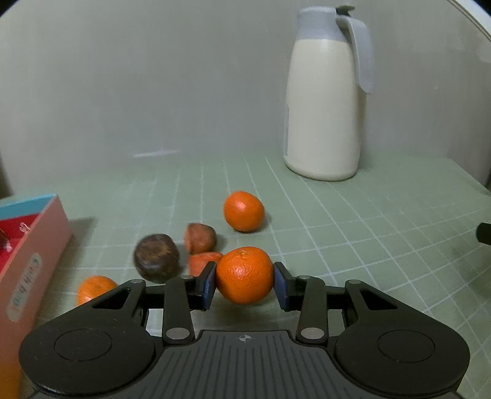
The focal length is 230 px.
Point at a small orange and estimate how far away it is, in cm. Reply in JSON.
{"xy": [244, 270], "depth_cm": 12.5}
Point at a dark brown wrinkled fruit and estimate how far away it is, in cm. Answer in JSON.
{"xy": [156, 255], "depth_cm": 17.5}
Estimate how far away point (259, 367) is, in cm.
4.7
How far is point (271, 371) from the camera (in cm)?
4.6
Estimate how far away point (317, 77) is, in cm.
25.2
